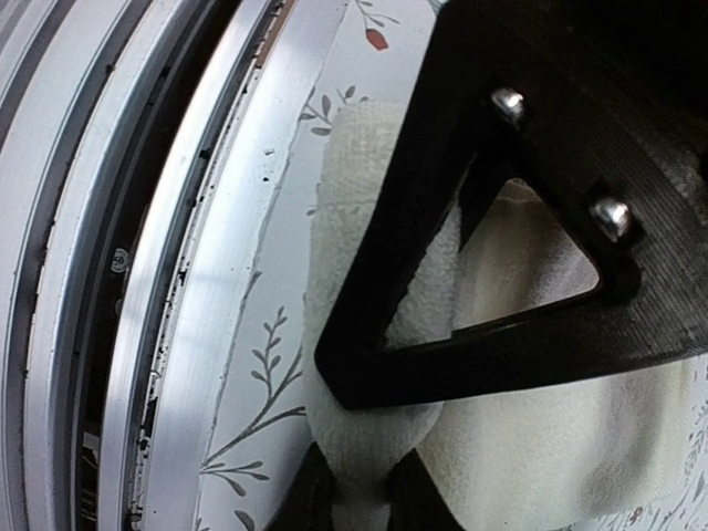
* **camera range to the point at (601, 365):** 4.0 cm
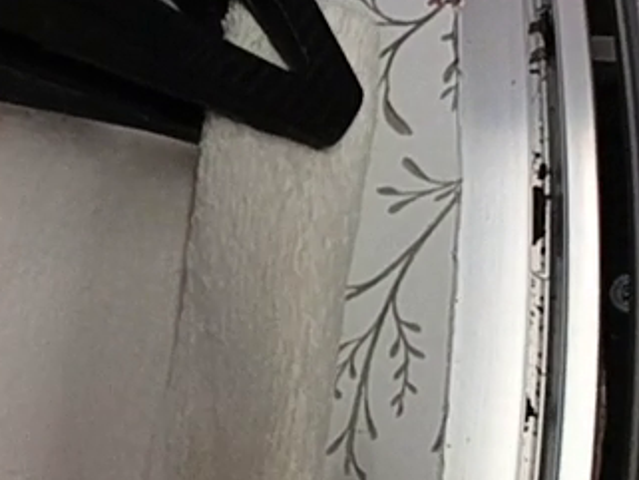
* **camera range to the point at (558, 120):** 16.1 cm
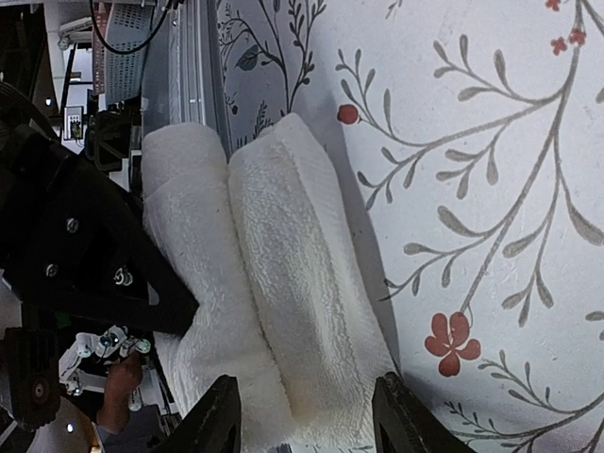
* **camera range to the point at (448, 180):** 7.5 cm
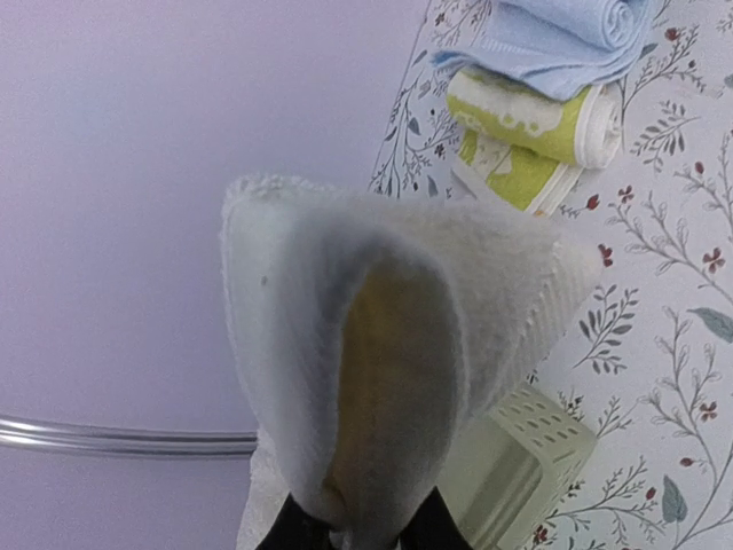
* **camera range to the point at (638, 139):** 20.9 cm
